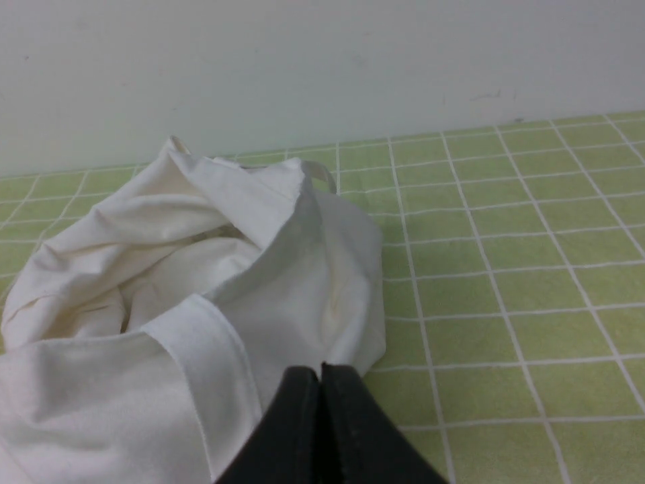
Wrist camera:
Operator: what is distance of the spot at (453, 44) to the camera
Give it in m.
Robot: 0.519 meters.
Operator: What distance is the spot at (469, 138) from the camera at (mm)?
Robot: 549 millimeters.
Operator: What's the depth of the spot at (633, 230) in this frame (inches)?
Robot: 16.1 inches.
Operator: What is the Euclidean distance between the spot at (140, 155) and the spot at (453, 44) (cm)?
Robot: 31.0 centimeters.
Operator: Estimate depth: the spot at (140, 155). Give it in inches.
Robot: 23.5 inches.
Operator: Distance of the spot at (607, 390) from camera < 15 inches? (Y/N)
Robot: Y.
